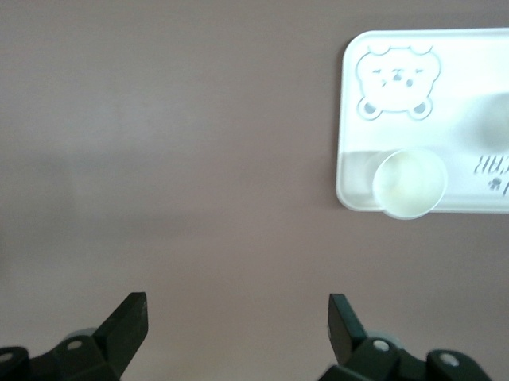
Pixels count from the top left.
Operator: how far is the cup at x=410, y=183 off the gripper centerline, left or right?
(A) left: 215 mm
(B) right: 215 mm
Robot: B
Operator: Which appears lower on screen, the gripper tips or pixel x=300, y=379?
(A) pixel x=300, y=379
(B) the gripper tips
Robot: A
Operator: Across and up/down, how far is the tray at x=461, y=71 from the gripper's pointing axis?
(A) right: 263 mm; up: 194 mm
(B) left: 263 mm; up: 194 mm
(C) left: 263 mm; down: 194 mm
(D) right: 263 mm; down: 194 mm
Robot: A
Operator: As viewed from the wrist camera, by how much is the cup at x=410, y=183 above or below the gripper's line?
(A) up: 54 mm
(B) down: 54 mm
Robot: A
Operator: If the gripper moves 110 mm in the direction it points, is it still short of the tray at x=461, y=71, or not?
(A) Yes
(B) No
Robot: A
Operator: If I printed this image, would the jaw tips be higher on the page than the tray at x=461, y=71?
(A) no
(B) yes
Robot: A
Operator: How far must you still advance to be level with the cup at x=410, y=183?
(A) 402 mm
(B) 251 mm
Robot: B
